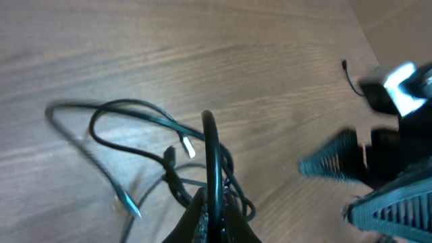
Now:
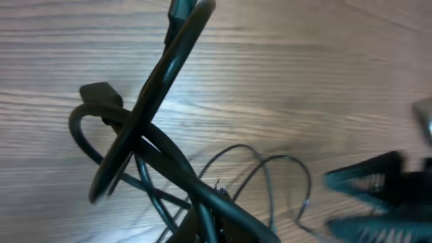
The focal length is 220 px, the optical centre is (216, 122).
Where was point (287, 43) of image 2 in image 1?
[210, 50]
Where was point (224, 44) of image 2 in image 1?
[154, 65]
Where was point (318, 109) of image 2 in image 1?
[258, 95]
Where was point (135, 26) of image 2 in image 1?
[62, 71]
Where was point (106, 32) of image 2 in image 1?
[32, 83]
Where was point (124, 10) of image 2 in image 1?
[46, 60]
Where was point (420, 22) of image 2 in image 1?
[307, 10]
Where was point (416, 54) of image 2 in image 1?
[316, 33]
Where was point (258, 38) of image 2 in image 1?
[183, 53]
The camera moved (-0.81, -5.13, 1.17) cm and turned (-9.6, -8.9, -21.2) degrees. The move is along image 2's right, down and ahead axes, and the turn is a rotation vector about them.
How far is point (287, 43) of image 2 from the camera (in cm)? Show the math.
In image 1: (210, 50)
Lens distortion: small
With the camera's turn undone = (210, 50) rotated by (9.6, 8.9, 21.2) degrees = (281, 15)
Shift in y = 15 − 43 = -28 px
Pixels from centre = 15 − 122 = -107 px
Depth = (focal length × move down − pixels from centre × move ahead) ÷ shift = (220 × (-5.13) − (-107) × 1.17) ÷ (-28) = (-1128.6 − (-125.19)) ÷ (-28) = -1003.41 ÷ (-28) = 35.8 cm
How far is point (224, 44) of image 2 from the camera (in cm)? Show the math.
In image 1: (154, 65)
Lens distortion: small
With the camera's turn undone = (154, 65) rotated by (9.6, 8.9, 21.2) degrees = (219, 13)
Shift in y = 13 − 44 = -31 px
Pixels from centre = 13 − 122 = -109 px
Depth = (focal length × move down − pixels from centre × move ahead) ÷ shift = (220 × (-5.13) − (-109) × 1.17) ÷ (-31) = (-1128.6 − (-127.53)) ÷ (-31) = -1001.07 ÷ (-31) = 32.3 cm
